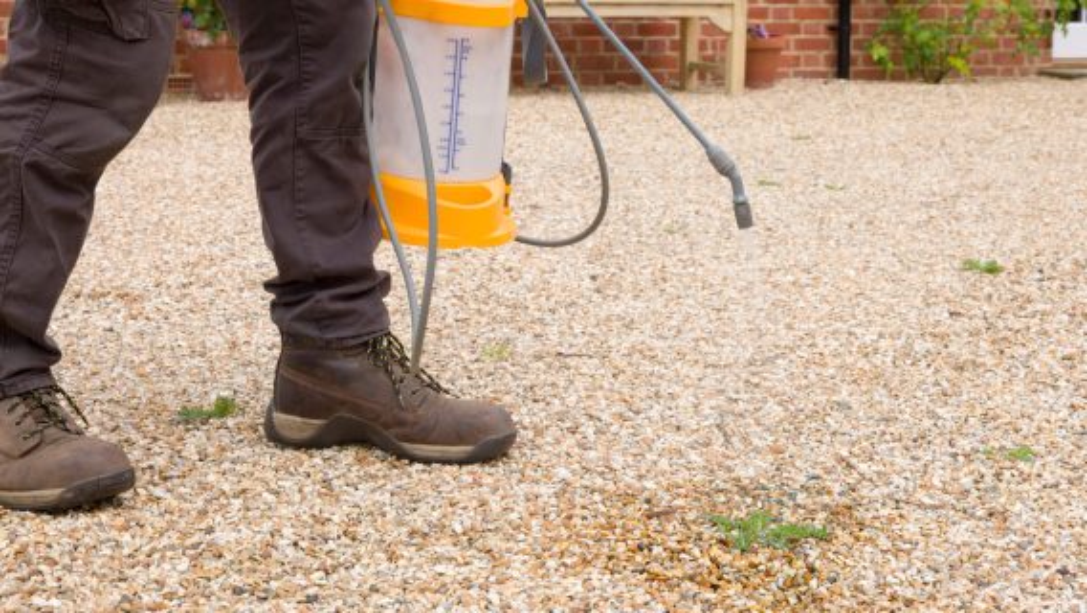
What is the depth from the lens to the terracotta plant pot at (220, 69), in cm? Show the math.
Opposite edges: (190, 73), (242, 73)
True span across the line of sight ≈ 22.7 cm
Span in pixels = 242 - 190 = 52 px
Focal length ≈ 1530 px
Depth = focal length × true span / span in pixels = 1530 × 22.7 / 52 = 667.9 cm
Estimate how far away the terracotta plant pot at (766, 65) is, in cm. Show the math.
Opposite edges: (764, 38), (764, 88)
True span across the line of sight ≈ 24.9 cm
Span in pixels = 88 - 38 = 50 px
Depth = focal length × true span / span in pixels = 1530 × 24.9 / 50 = 761.9 cm
